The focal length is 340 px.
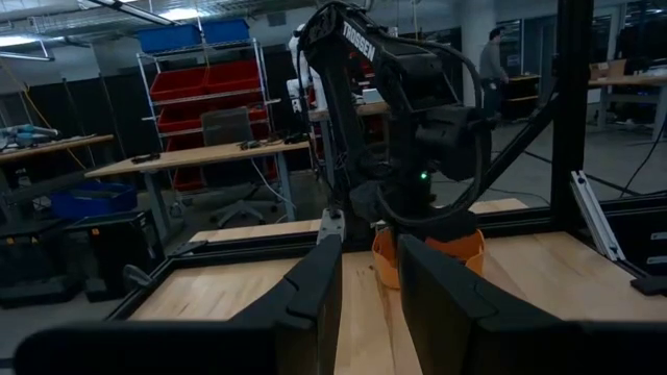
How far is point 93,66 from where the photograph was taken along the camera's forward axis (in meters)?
3.992

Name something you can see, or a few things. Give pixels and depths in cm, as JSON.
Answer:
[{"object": "orange tray", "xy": [466, 248], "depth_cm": 49.8}]

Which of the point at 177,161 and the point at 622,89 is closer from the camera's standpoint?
the point at 177,161

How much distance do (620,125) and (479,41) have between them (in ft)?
6.921

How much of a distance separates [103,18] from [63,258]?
10.021 ft

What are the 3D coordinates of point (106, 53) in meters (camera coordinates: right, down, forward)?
(-2.729, -1.634, 3.977)

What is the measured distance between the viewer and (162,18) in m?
3.600

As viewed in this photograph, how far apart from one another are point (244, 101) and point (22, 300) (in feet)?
7.884

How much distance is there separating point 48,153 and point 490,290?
4.565 metres

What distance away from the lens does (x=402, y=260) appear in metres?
0.095

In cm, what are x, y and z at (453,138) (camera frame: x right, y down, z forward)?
(12.3, -5.5, 35.0)

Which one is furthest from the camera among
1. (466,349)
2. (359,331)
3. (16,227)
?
(16,227)

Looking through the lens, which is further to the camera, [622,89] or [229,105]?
[622,89]

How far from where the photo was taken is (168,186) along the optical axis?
362.5cm

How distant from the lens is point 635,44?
4142mm

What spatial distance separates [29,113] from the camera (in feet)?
12.554

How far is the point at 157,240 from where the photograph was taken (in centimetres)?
241.3

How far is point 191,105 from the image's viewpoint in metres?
3.513
